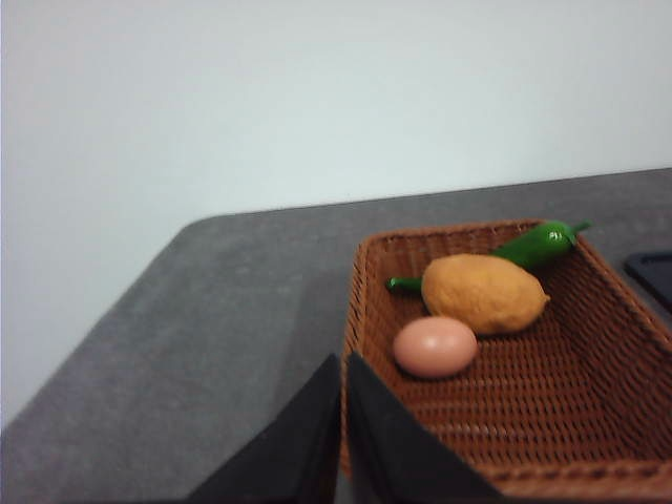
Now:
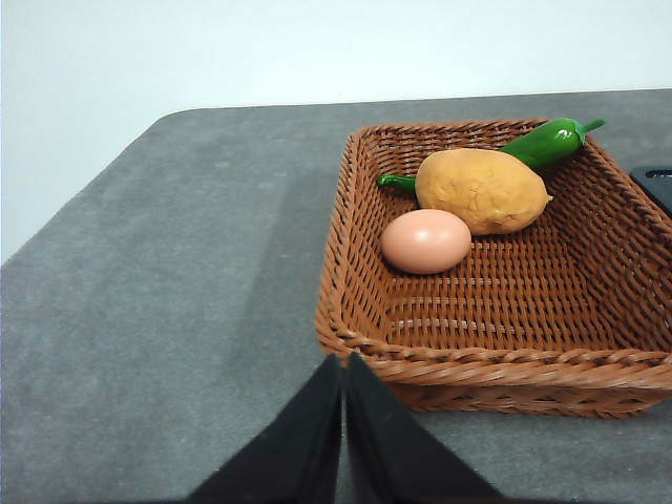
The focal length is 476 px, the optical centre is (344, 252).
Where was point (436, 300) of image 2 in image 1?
[448, 405]
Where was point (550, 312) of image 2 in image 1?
[558, 412]
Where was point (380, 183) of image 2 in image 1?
[389, 286]
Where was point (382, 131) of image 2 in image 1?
[388, 238]
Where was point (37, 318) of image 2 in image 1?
[76, 439]
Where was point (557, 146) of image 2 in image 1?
[549, 248]
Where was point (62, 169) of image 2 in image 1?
[92, 278]
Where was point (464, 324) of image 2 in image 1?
[477, 430]
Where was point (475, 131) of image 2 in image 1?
[473, 233]
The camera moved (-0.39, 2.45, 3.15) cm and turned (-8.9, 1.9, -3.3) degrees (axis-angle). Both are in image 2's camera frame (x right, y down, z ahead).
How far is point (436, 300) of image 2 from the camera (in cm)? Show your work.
Same point in image 1: (448, 405)
Lens distortion: small
With the camera's turn undone = (448, 405) rotated by (8.9, -1.9, 3.3) degrees = (422, 331)
Parallax in y = 331 − 300 = 31 px
Pixels from centre = 331 − 252 = 79 px
Depth = (focal length × move down − pixels from centre × move ahead) / parallax = (476 × 2.45 − 79 × 3.15) / 31 = (1166.2 − 248.85) / 31 = 917.35 / 31 = 29.6 cm
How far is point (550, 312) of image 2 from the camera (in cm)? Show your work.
Same point in image 1: (558, 412)
Lens distortion: small
With the camera's turn undone = (558, 412) rotated by (8.9, -1.9, 3.3) degrees = (524, 342)
Parallax in y = 342 − 312 = 30 px
Pixels from centre = 342 − 252 = 90 px
Depth = (focal length × move down − pixels from centre × move ahead) / parallax = (476 × 2.45 − 90 × 3.15) / 30 = (1166.2 − 283.5) / 30 = 882.7 / 30 = 29.4 cm
